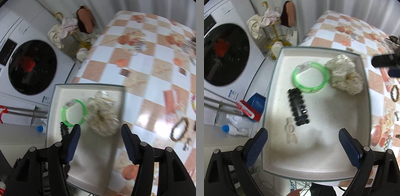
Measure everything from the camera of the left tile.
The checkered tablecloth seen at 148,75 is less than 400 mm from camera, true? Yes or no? yes
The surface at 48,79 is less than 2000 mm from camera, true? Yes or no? yes
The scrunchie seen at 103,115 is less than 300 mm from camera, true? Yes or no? yes
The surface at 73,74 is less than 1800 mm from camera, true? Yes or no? yes
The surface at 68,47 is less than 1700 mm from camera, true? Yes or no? yes
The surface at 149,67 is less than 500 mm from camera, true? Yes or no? yes
